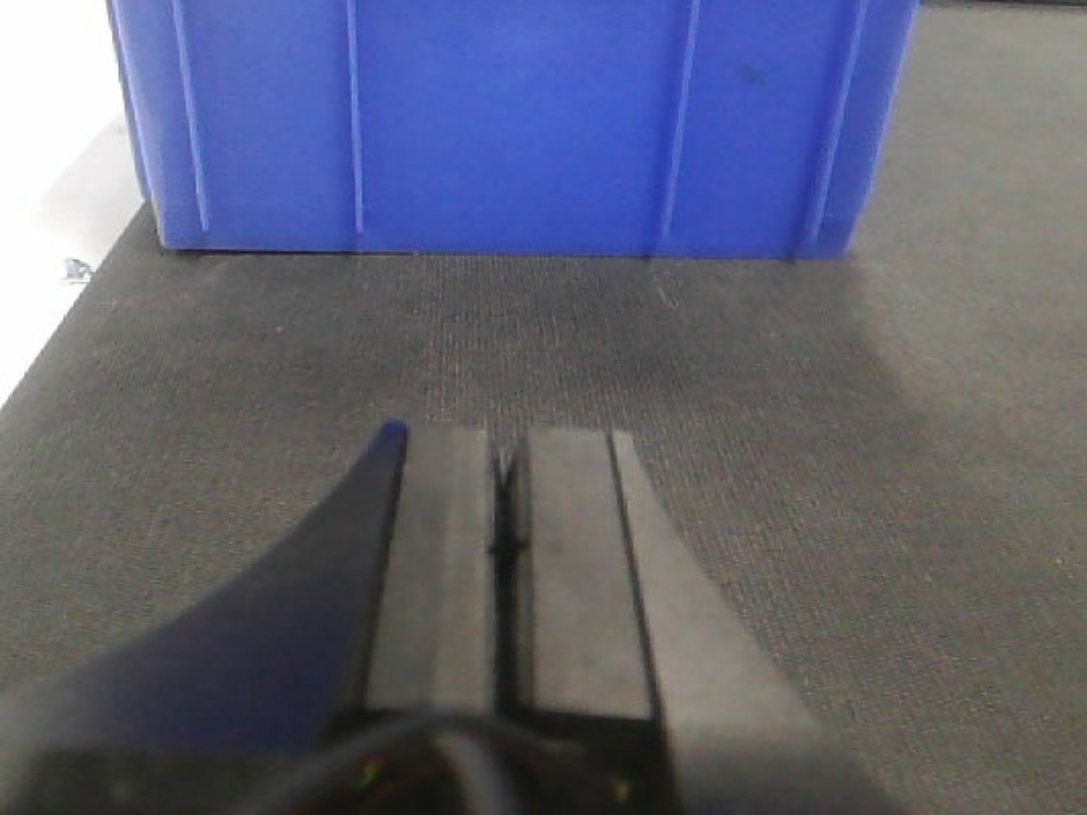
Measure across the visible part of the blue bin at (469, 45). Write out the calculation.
True span ≈ 31.3 cm
Edges: (119, 45), (904, 45)
Span in pixels = 904 - 119 = 785 px
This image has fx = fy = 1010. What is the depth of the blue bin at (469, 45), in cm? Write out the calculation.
Distance from the camera = focal length × true span / span in pixels = 1010 × 31.3 / 785 = 40.3 cm
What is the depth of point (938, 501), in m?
0.315
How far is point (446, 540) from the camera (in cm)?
9.1
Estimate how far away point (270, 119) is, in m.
0.411
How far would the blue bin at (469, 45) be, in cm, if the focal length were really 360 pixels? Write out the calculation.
Distance from the camera = focal length × true span / span in pixels = 360 × 31.3 / 785 = 14.4 cm
